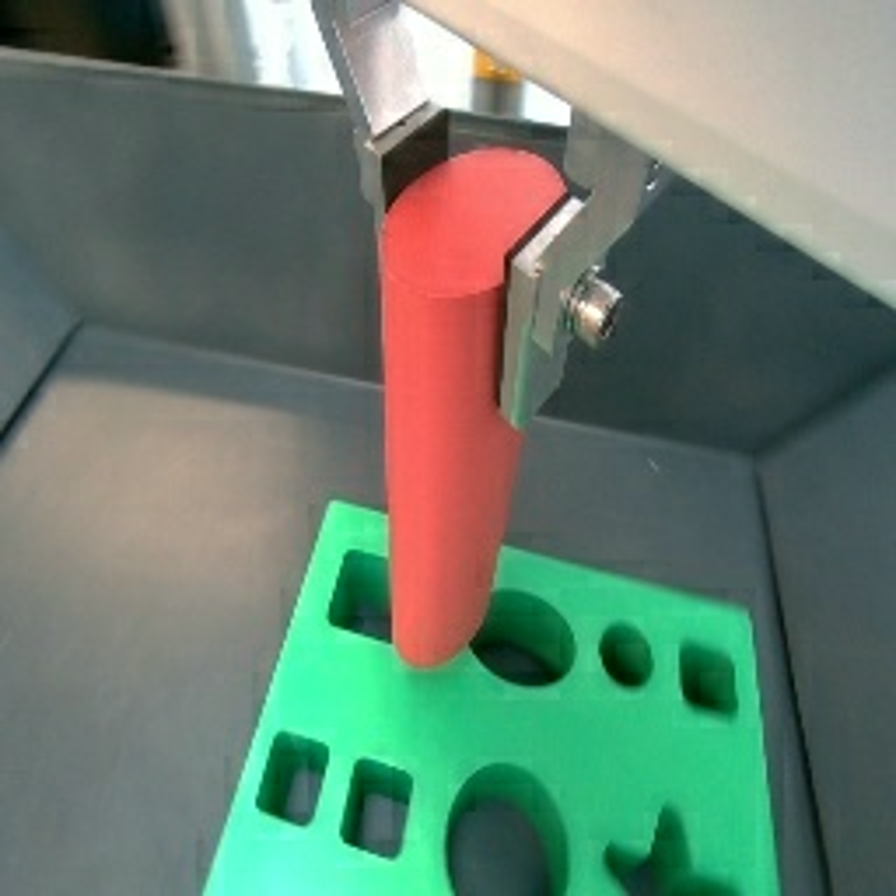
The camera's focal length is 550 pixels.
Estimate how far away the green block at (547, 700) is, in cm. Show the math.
Physical span ≈ 23.6 cm
Opposite edges: (267, 700), (757, 700)
Apparent span = 757 − 267 = 490 px
Distance from the camera = focal length × physical span ÷ apparent span = 550 × 23.6 ÷ 490 = 26.5 cm
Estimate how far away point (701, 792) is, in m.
0.243
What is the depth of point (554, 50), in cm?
7.6
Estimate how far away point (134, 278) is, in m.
0.417
